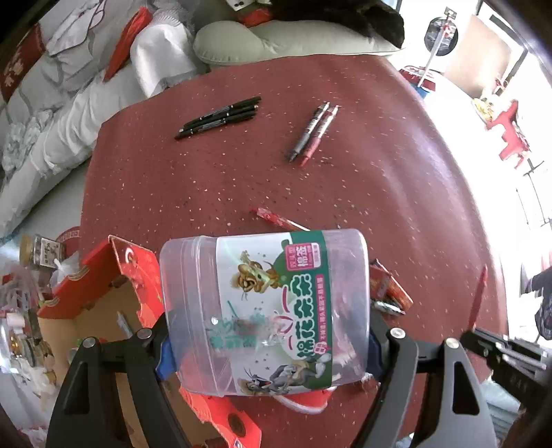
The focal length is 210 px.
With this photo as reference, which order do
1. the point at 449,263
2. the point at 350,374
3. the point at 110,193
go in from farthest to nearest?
the point at 110,193 > the point at 449,263 > the point at 350,374

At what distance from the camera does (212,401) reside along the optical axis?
0.528ft

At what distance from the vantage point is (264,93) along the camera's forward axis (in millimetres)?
320

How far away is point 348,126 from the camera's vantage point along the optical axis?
0.950 ft

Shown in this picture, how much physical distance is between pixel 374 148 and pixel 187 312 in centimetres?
32.3

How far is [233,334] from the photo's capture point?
0.070 meters

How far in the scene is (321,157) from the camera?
27.8 centimetres

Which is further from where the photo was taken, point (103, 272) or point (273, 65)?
point (273, 65)

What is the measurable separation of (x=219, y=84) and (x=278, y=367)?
1.499ft

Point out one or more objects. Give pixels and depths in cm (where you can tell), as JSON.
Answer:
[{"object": "open red cardboard box", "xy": [100, 292], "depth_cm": 23.6}, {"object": "clear plastic tub", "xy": [266, 302]}]

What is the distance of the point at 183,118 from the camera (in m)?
0.321

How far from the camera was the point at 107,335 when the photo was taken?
9.05 inches

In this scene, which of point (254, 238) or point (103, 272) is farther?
point (103, 272)

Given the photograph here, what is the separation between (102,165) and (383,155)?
1.703 feet

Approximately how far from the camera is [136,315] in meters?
0.237

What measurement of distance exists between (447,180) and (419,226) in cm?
12.3

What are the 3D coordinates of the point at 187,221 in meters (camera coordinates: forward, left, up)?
(0.268, 0.112, 0.019)

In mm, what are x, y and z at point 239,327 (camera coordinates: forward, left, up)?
(70, 11, -33)
